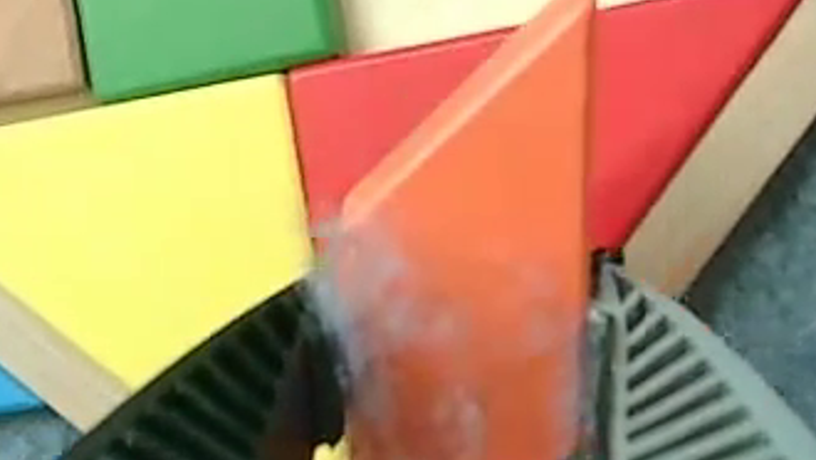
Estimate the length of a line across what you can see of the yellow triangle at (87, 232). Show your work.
Actual size ≈ 3.8 cm
Edges: (66, 116), (116, 381)
Size in pixels = √((116 − 66)² + (381 − 116)²) = 270 px
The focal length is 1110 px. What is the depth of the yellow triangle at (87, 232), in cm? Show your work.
Depth = focal length × actual size / size in pixels = 1110 × 3.8 / 270 = 15.6 cm
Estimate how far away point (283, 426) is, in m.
0.106
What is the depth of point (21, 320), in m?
0.159
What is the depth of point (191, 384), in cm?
10.6
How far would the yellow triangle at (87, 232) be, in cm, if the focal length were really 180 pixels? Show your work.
Depth = focal length × actual size / size in pixels = 180 × 3.8 / 270 = 2.5 cm
